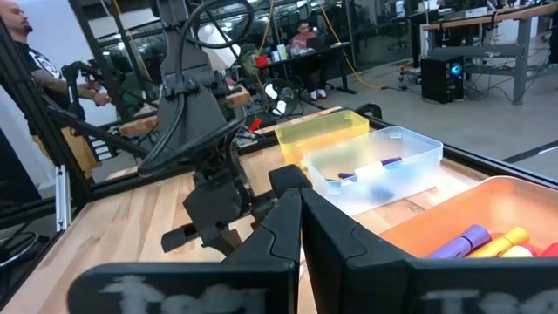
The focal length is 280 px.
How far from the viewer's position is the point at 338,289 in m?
0.065

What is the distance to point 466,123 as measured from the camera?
8.440ft

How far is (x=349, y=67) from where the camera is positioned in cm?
480.6

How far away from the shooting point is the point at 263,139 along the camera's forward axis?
76.9cm

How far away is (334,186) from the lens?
15.20 inches

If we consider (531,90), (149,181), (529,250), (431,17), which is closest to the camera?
(529,250)

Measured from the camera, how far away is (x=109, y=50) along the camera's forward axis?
3755 mm

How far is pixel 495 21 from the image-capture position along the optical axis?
8.425 feet

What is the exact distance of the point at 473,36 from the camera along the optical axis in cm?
315.3

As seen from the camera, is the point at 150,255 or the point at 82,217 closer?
the point at 150,255

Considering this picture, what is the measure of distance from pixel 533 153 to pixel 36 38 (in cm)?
384.8

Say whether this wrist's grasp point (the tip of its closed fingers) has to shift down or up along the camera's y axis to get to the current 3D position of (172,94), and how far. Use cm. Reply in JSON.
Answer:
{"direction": "up", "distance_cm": 8.0}

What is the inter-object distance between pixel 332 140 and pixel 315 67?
4139 mm

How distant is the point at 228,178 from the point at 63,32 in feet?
9.256

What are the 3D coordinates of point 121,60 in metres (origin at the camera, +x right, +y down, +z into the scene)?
(-1.972, -1.197, 3.542)

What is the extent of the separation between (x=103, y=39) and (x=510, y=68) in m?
5.307

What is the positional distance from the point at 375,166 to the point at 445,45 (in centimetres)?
368.1

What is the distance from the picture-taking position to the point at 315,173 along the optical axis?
0.433m

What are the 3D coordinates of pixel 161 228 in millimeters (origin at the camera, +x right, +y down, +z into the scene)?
(-206, 130, 500)

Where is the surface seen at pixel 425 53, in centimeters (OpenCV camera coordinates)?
(181.5, -125.3, 345.6)

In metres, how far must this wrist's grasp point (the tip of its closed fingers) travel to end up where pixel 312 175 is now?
0.343

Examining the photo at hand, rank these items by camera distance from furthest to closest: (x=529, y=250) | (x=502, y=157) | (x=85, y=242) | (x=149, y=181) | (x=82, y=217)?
(x=502, y=157), (x=149, y=181), (x=82, y=217), (x=85, y=242), (x=529, y=250)

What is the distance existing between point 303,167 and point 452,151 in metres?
0.268

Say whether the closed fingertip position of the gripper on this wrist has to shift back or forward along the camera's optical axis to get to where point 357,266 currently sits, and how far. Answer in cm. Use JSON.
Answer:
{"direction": "back", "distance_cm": 5.3}

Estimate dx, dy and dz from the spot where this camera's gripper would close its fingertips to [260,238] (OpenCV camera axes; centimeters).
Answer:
(-1.5, 0.1, -4.2)

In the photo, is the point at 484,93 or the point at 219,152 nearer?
the point at 219,152

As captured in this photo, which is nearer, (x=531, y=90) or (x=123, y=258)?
(x=123, y=258)
